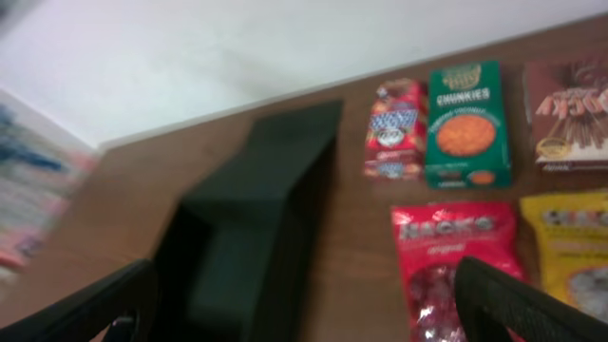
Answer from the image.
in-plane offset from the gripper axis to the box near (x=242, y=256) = left by 8.3 centimetres, then down by 21.7 centimetres
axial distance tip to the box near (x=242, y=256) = 26.7 centimetres
